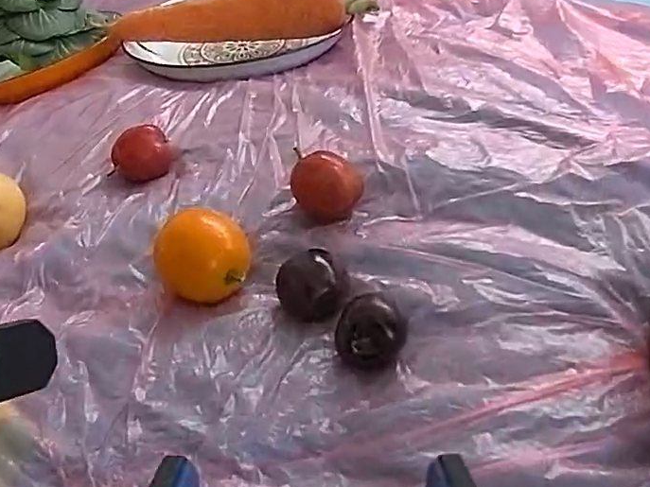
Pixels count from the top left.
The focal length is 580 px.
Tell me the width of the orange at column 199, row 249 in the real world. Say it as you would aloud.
Four centimetres
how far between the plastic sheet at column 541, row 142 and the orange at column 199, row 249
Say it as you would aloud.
Nineteen centimetres
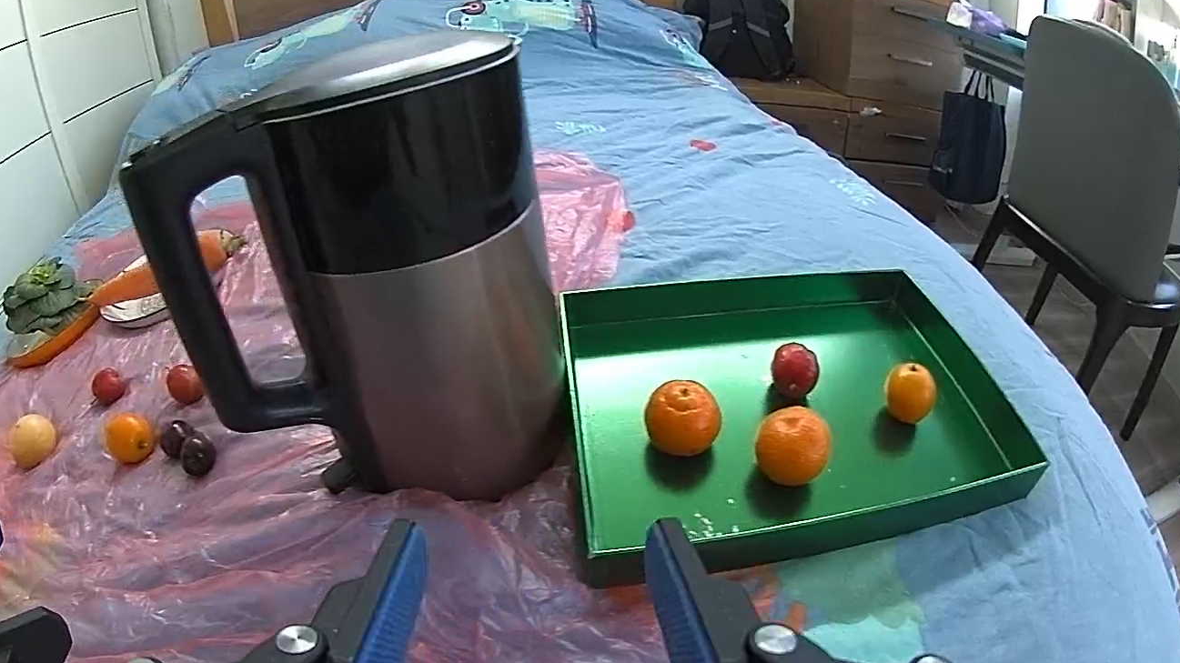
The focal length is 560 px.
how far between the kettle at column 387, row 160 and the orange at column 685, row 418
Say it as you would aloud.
Twenty centimetres
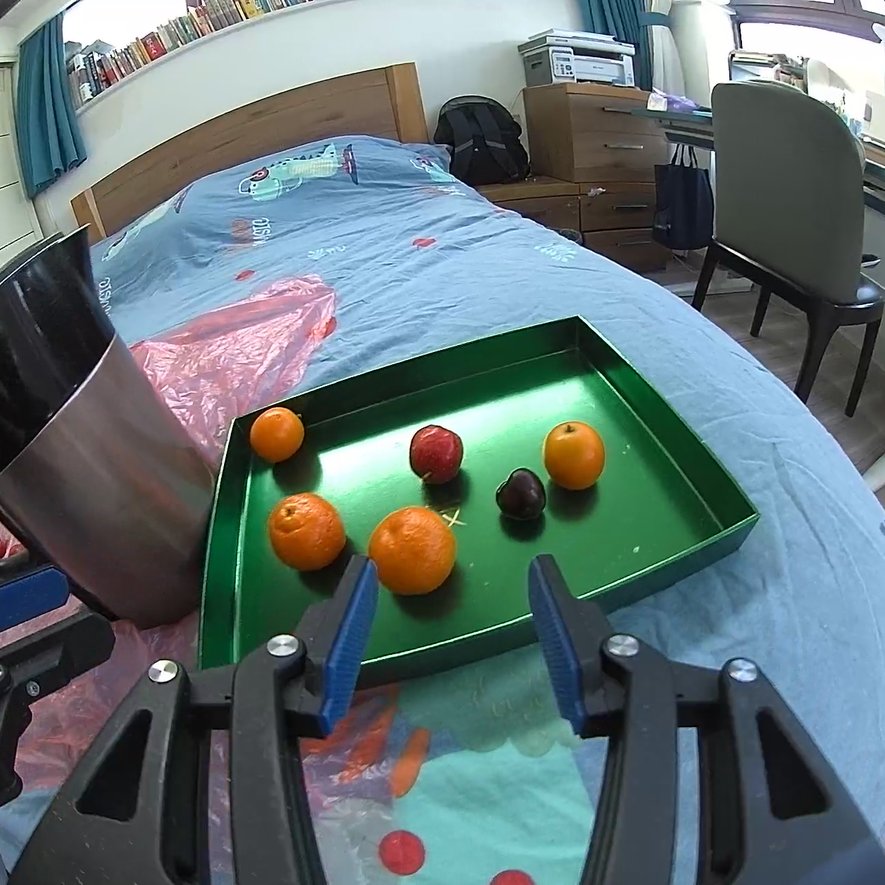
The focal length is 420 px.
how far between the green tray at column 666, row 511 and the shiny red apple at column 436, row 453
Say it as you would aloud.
Fourteen centimetres
